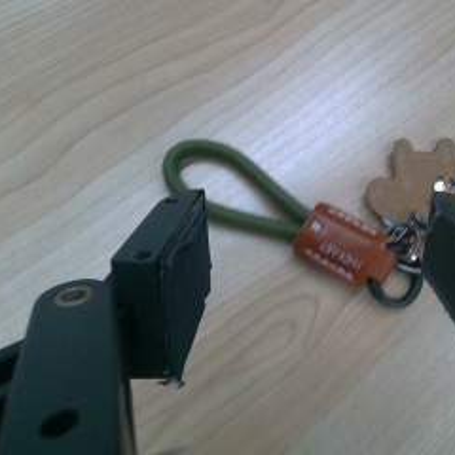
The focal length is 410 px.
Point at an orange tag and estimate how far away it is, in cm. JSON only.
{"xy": [340, 243], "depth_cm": 16.6}
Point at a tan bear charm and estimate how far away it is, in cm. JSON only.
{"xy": [399, 194], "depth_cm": 18.7}
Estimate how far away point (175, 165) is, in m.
0.172
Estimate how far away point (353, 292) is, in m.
0.174
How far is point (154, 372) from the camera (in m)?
0.079
